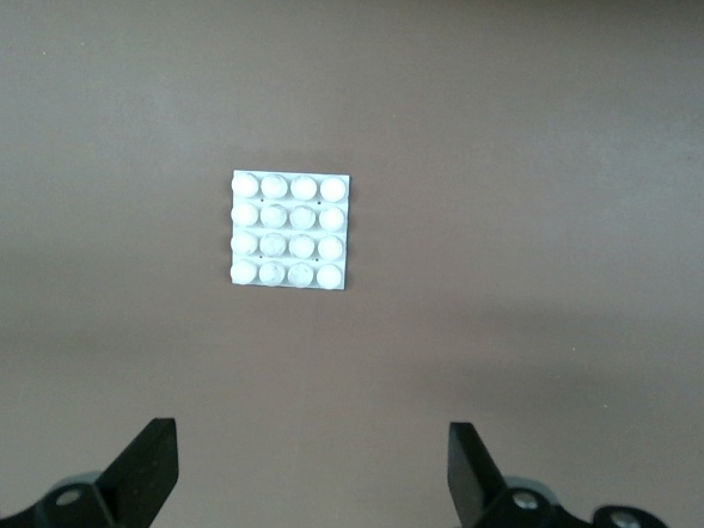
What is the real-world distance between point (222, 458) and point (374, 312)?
261 millimetres

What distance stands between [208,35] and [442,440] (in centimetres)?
52.9

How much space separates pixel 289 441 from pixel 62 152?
426mm

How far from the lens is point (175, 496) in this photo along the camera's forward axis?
0.571 meters

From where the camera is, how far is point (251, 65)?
497mm

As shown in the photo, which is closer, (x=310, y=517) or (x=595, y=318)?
(x=595, y=318)

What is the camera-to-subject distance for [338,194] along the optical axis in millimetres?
497

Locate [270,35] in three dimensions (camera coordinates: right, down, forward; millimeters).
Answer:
(-87, -245, 491)

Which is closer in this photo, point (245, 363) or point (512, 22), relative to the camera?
point (512, 22)

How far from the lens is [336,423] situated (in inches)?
21.65

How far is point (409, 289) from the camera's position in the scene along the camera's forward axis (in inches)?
20.66

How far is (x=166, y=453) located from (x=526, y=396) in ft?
1.583

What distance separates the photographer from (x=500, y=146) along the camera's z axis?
499 millimetres

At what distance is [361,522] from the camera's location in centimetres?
56.7

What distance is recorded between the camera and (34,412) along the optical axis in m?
0.562

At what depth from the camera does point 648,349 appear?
52.3 centimetres

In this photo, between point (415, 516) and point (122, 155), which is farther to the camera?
point (415, 516)

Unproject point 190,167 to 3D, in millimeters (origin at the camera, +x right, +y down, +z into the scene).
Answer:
(-181, -108, 515)

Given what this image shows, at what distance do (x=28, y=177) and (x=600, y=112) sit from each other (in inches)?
25.20

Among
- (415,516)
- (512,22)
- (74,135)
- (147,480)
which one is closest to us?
(147,480)

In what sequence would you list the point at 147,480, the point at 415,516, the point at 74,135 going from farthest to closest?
the point at 415,516 > the point at 74,135 > the point at 147,480

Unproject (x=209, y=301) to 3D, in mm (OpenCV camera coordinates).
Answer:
(-165, 44, 536)

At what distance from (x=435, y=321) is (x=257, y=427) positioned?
9.75 inches
